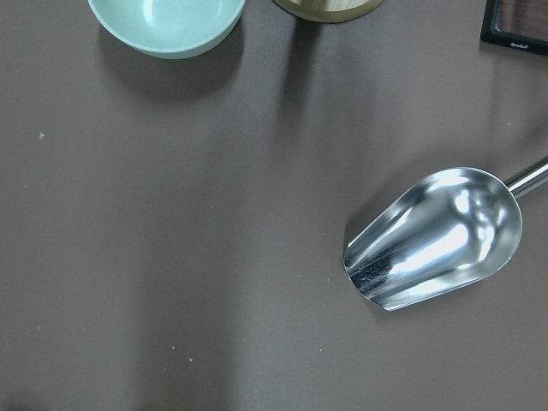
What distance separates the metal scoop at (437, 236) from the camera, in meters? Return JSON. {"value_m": 0.349}
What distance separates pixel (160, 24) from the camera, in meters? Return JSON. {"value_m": 0.363}
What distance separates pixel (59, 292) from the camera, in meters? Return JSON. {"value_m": 0.359}
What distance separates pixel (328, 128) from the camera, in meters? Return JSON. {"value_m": 0.370}
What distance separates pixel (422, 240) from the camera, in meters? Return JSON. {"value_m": 0.350}
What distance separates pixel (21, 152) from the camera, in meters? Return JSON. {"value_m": 0.364}
